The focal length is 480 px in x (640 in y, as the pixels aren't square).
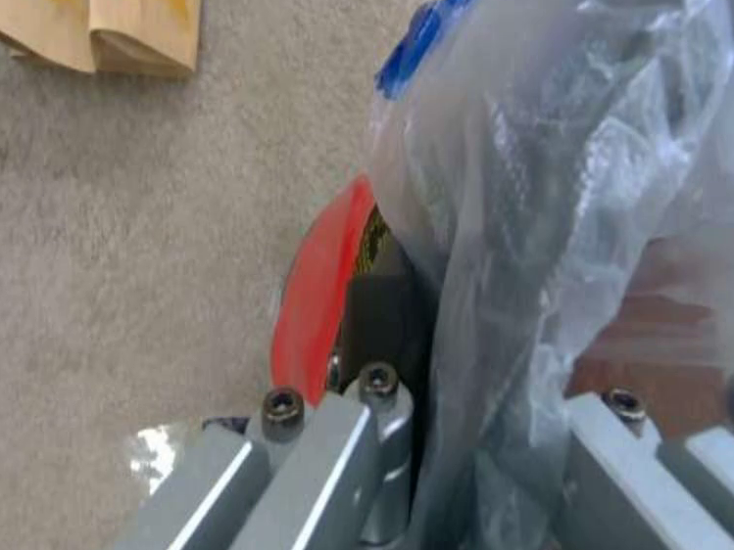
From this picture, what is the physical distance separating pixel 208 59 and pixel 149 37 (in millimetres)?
66

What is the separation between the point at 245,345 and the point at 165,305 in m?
0.065

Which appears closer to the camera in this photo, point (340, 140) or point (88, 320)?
point (88, 320)

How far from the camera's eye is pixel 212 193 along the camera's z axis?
0.382 meters

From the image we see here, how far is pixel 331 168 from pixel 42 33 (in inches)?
8.31

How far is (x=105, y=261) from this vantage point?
363 mm

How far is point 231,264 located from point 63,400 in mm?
141

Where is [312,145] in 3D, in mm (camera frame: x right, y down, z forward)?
(-46, -82, 401)

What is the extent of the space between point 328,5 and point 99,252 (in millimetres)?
240

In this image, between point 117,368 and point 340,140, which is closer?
point 117,368

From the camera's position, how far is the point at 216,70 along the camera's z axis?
38.8 centimetres

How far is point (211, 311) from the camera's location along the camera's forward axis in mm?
377

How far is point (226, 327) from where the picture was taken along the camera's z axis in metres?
0.378

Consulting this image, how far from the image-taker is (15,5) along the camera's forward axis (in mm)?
303

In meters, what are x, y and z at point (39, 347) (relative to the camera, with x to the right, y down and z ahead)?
(-0.240, 0.040, 0.351)

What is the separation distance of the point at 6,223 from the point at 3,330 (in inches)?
2.31

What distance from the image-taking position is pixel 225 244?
1.253ft

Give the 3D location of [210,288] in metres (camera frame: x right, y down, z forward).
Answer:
(-0.123, 0.008, 0.378)

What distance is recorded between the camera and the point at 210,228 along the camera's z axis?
38.0 cm

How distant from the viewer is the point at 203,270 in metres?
0.377
